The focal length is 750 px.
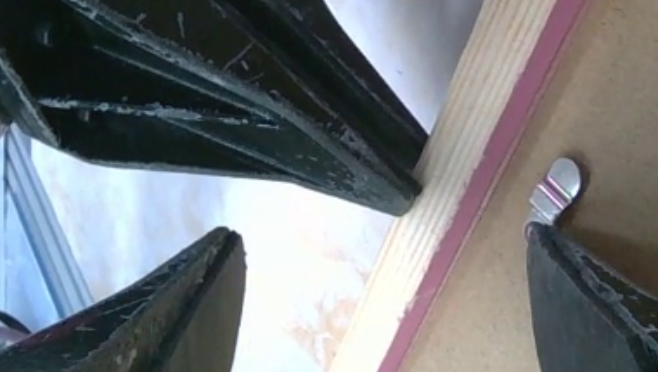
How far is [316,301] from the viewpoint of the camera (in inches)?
10.03

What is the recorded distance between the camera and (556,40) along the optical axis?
133 millimetres

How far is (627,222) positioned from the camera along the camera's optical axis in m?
0.132

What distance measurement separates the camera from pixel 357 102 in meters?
0.152

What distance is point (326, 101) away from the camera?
14.8 cm

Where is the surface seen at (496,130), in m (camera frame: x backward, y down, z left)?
(-0.145, -0.011, -0.033)

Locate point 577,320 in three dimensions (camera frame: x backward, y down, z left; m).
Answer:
(-0.108, 0.020, -0.037)

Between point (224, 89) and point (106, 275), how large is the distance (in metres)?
0.350

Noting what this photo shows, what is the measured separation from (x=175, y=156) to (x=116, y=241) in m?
0.284

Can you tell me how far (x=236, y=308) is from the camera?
145mm

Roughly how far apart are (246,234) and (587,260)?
7.32 inches

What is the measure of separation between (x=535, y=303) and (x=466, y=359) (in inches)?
1.67

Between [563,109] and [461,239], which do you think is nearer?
[563,109]

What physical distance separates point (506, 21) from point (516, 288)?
58 mm

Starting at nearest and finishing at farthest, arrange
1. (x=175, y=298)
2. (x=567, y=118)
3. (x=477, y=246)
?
(x=175, y=298)
(x=567, y=118)
(x=477, y=246)

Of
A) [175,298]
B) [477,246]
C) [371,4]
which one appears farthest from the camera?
[371,4]

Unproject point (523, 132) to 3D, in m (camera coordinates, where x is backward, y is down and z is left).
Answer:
(-0.148, -0.011, -0.039)

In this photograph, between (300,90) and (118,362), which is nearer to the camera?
(118,362)

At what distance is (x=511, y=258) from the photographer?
0.159m

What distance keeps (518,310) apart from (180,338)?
0.266 feet

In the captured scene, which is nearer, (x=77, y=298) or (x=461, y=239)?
(x=461, y=239)

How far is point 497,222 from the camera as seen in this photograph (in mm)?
160

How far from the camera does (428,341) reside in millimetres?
189
